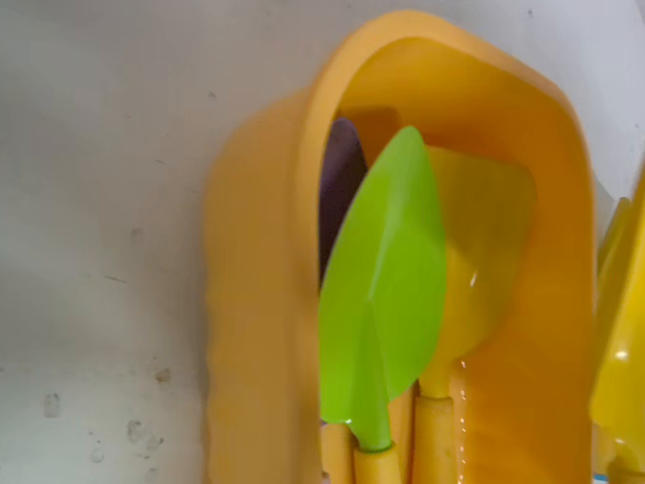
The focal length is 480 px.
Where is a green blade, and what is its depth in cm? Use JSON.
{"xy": [385, 274], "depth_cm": 16.5}
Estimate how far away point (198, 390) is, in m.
0.148
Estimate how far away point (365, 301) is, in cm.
16.1
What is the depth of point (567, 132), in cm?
19.1
